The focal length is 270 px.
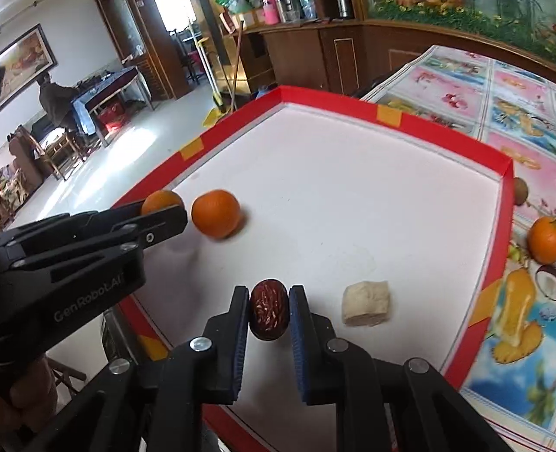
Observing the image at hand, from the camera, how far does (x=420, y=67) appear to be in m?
0.353

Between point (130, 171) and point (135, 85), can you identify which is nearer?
point (130, 171)

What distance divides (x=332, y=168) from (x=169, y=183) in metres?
0.146

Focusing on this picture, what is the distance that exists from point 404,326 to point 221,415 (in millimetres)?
102

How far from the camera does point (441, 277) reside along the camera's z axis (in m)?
0.137

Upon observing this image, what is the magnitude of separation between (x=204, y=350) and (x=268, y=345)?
0.069 metres

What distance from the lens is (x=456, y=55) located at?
39.5 cm

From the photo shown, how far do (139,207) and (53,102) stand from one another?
11.426ft

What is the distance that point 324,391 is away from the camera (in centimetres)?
6.4

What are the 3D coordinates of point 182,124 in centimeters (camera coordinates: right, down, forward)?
(-95.2, -102.6, 242.7)

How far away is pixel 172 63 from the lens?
113.64 inches

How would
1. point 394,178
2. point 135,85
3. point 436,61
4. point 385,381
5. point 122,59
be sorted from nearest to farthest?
point 385,381 → point 394,178 → point 436,61 → point 135,85 → point 122,59

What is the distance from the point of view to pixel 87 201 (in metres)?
1.939

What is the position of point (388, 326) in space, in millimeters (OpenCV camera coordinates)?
(60, 53, 127)

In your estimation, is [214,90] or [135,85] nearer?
[214,90]

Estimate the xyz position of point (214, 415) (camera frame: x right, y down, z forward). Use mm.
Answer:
(-27, 84, 94)

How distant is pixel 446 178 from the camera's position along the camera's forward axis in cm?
18.6

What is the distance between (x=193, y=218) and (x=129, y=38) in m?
4.751

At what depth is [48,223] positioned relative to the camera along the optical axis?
0.401 ft

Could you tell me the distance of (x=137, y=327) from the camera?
126mm

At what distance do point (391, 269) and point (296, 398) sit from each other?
0.090 m

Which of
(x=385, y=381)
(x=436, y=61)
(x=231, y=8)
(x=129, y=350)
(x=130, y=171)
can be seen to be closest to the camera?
(x=385, y=381)

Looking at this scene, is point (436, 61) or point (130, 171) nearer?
point (436, 61)
